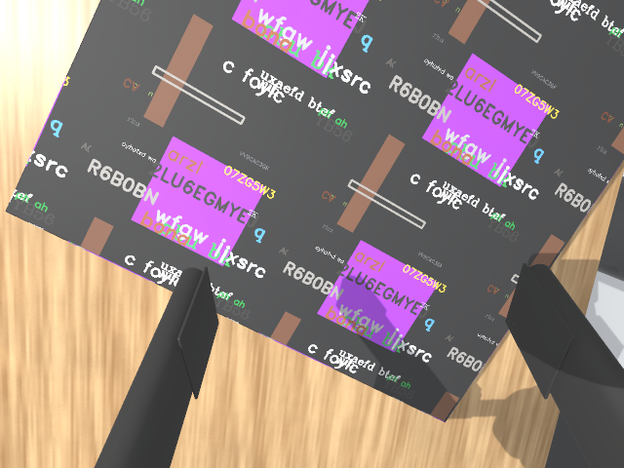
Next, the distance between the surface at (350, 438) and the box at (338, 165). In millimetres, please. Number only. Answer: 211
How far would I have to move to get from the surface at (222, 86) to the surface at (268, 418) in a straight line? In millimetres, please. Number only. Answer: 226
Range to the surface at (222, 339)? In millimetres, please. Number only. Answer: 282
